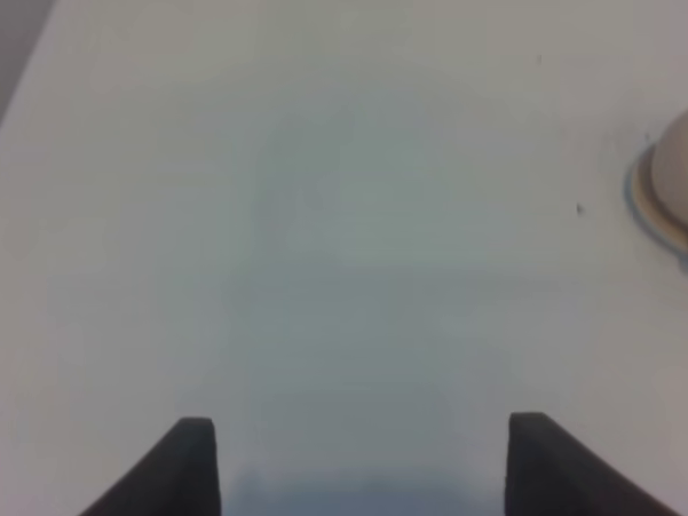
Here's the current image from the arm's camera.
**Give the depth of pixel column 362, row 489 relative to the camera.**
14.0 in

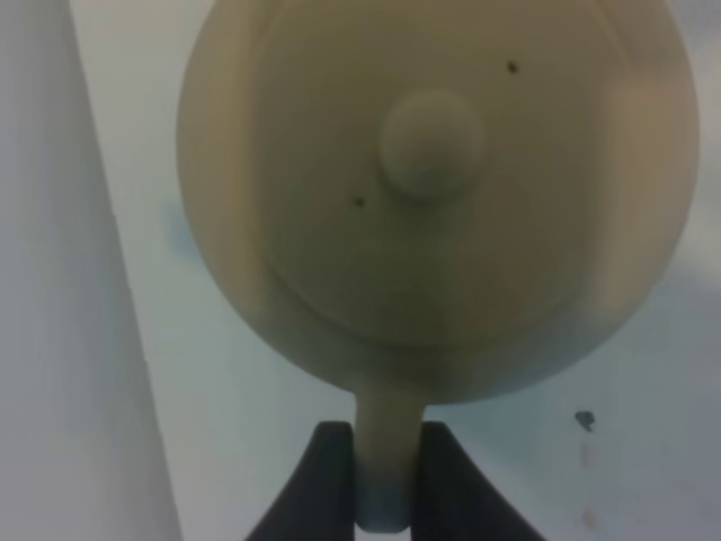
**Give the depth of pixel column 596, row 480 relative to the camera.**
8.3 in

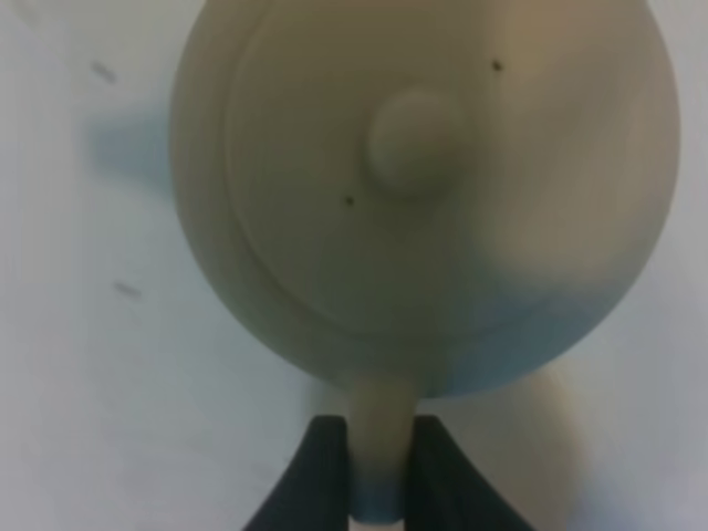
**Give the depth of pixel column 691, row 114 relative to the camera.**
7.9 in

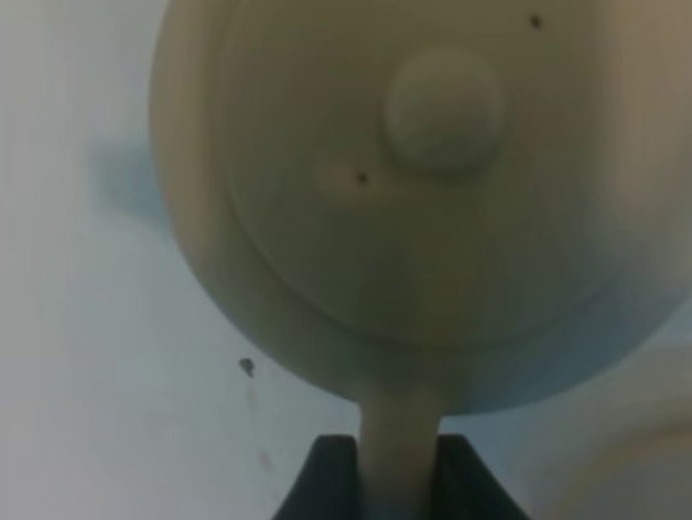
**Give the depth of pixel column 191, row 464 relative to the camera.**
11.4 in

